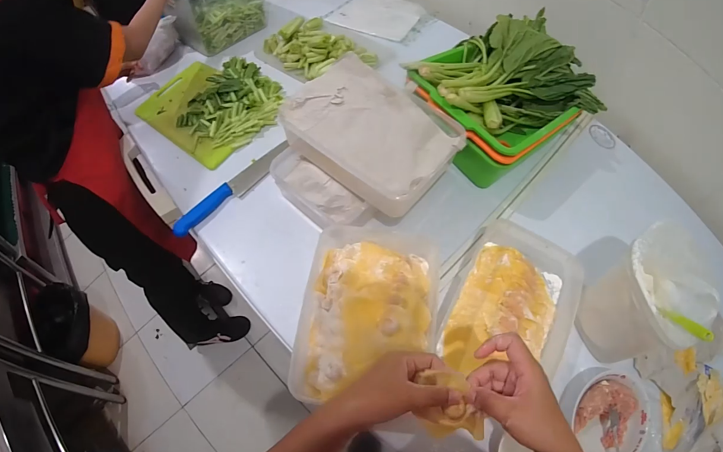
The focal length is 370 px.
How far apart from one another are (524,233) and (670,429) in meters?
0.452

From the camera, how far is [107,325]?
1250 millimetres

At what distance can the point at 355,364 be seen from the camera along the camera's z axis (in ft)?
1.354

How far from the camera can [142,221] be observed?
69.0cm

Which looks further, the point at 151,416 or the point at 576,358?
the point at 151,416

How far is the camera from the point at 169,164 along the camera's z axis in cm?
63.8

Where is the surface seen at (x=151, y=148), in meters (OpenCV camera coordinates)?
(-0.435, -0.164, 0.659)

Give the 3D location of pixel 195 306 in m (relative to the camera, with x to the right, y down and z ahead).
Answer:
(-0.641, 0.299, 1.285)

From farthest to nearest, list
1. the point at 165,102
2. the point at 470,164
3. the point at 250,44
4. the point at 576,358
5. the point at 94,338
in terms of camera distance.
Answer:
the point at 94,338 → the point at 250,44 → the point at 165,102 → the point at 470,164 → the point at 576,358

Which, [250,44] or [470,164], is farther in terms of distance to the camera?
[250,44]

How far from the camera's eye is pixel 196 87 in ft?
2.391

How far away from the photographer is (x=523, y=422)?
254 mm

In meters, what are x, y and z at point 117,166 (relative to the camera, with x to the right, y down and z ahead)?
(-0.493, -0.127, 0.615)

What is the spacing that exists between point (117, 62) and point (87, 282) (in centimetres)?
155.5

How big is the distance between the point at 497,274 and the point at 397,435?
0.274 metres

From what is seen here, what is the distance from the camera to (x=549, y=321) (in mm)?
492

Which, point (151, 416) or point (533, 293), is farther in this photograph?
point (151, 416)

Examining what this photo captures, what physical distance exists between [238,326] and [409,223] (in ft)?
3.525

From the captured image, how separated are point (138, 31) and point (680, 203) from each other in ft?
4.045

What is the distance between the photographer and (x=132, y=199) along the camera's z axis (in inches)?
24.87

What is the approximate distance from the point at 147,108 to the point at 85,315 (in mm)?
916

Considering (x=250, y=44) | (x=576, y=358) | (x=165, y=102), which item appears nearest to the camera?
(x=576, y=358)

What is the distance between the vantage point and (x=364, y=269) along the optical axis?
0.470 metres
